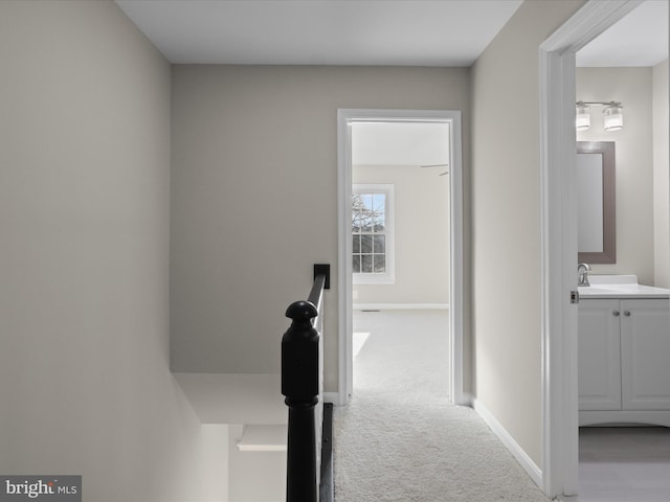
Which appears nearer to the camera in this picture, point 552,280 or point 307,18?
point 552,280

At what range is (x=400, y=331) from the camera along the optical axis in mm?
6188

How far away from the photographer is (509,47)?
2.61m

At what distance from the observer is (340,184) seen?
335cm

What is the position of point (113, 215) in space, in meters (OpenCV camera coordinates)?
(-1.19, -0.19, 2.48)

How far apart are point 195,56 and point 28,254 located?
1.98 m

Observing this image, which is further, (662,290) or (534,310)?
(662,290)

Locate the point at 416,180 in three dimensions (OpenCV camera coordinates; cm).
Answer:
(140, -122, 799)

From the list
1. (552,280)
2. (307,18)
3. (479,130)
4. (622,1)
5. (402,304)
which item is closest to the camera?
(622,1)

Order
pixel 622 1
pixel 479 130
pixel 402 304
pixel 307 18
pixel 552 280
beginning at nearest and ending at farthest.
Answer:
1. pixel 622 1
2. pixel 552 280
3. pixel 307 18
4. pixel 479 130
5. pixel 402 304

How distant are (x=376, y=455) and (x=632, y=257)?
235 centimetres

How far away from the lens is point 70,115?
6.81ft

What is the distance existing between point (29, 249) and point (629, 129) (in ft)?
12.4

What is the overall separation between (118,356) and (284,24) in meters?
2.10

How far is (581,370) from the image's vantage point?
2801 mm

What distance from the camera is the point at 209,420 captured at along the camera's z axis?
3.99 m

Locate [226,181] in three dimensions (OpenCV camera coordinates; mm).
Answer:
(-786, -505, 3365)

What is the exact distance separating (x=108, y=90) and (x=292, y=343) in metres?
1.95

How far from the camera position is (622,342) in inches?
110

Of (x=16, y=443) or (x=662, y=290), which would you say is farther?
(x=662, y=290)

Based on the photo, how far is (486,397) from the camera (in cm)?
306

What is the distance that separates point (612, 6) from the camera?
1.67 meters

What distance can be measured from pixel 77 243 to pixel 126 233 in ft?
1.69
